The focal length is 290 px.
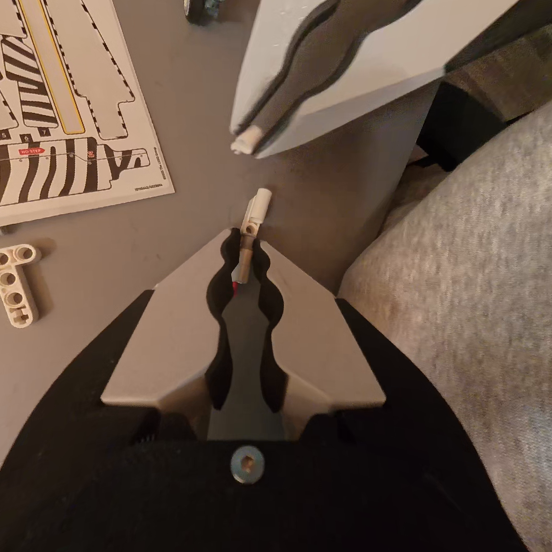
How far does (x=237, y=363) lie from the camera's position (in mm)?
150

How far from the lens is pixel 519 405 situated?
0.104m

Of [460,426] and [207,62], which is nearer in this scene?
[460,426]

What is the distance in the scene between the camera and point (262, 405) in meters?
0.156

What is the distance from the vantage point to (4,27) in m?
0.106

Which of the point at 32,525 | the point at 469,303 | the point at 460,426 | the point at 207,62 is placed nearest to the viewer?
the point at 32,525

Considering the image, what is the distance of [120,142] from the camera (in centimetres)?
12.5

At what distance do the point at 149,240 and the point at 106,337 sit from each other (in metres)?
0.067

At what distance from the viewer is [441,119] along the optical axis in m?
0.315

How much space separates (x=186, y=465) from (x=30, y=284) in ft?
0.363

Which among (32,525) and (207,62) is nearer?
(32,525)

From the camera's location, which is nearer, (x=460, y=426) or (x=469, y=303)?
(x=460, y=426)

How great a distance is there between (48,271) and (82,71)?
0.297 ft

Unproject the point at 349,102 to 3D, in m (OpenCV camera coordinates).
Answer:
(0.023, -0.057, 0.095)

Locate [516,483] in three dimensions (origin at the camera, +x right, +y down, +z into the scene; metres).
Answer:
(0.076, 0.067, 0.102)

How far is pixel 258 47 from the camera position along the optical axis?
8.9cm

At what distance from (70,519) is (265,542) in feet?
0.098

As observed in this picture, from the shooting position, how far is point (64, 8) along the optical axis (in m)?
0.116

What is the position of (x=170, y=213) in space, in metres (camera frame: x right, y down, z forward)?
(-0.053, -0.031, 0.136)

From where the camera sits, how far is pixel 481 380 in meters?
0.110

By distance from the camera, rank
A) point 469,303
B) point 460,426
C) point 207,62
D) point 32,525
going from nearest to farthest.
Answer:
point 32,525, point 460,426, point 469,303, point 207,62

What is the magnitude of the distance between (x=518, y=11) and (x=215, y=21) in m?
0.135

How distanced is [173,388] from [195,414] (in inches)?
0.42
